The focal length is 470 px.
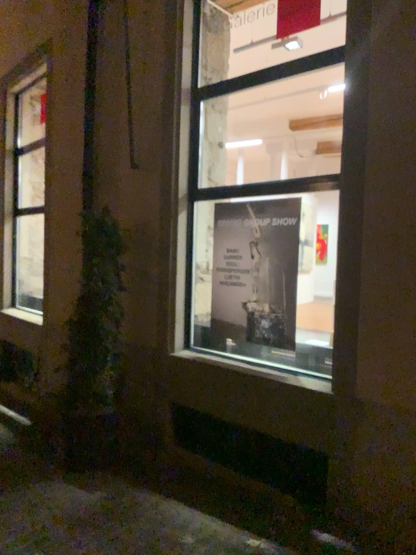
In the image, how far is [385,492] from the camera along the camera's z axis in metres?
2.71

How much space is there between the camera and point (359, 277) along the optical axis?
2.82m

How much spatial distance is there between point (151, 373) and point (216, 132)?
231cm

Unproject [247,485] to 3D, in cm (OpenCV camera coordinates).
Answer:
(29, 156, 339)

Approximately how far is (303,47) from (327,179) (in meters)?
1.20

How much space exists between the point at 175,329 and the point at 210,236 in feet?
3.09

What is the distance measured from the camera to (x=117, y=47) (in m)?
4.53

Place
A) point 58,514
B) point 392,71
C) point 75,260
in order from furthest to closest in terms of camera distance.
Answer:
point 75,260 → point 58,514 → point 392,71

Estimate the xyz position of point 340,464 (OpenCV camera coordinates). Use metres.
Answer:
(0.83, 1.20, 2.91)

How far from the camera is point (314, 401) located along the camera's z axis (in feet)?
9.98

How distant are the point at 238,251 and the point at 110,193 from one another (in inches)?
60.2

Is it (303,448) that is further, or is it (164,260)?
(164,260)

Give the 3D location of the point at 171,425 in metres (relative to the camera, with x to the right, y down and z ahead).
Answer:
(-0.31, 1.34, 4.06)

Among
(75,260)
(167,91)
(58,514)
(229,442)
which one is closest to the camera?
(58,514)

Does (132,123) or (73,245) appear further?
(73,245)

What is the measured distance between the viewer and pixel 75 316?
13.1ft

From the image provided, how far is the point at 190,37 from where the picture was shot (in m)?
3.93

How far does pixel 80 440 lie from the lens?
152 inches

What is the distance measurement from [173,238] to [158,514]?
209 centimetres

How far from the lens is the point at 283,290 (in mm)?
3463

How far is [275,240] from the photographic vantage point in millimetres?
3480

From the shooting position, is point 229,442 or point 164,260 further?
point 164,260

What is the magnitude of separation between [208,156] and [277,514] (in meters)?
3.02
